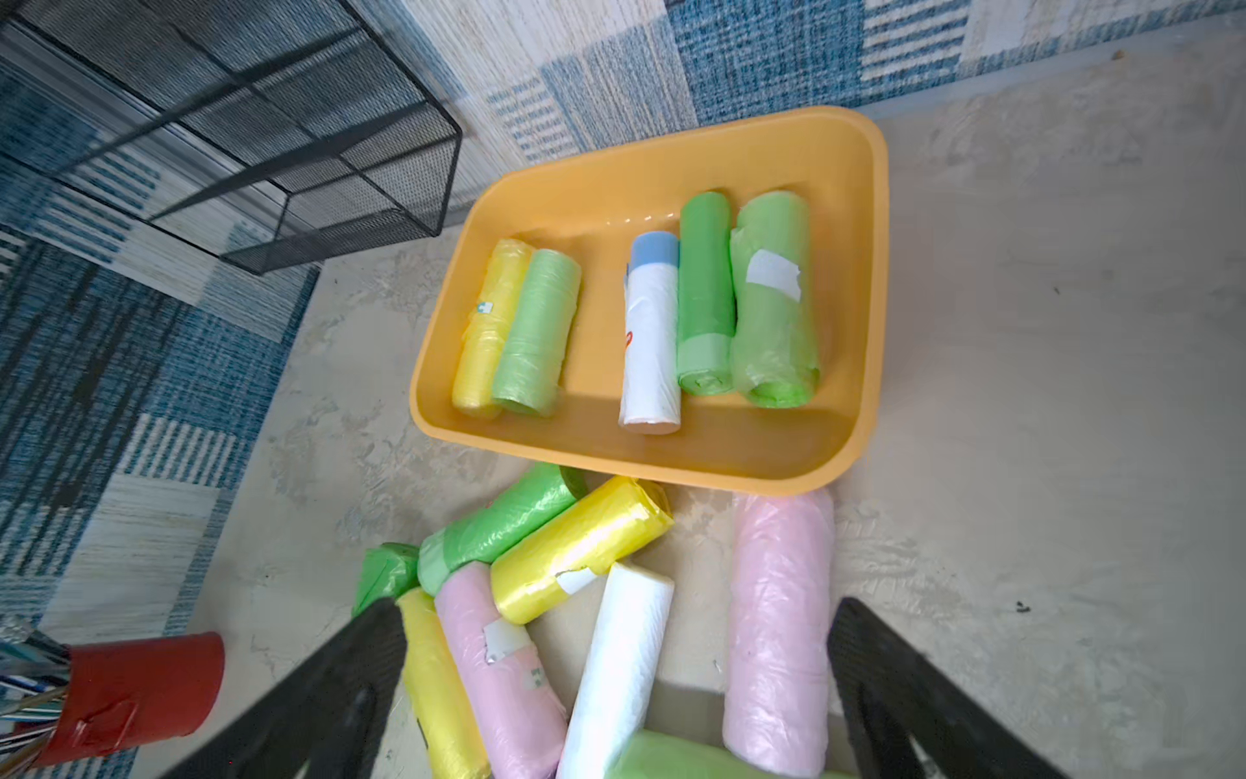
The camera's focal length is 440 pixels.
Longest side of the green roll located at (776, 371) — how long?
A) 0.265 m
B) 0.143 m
B
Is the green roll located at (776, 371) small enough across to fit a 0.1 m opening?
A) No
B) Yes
B
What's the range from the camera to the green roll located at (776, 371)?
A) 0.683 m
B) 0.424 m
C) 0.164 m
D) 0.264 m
D
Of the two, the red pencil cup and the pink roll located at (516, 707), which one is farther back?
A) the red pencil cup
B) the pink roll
A
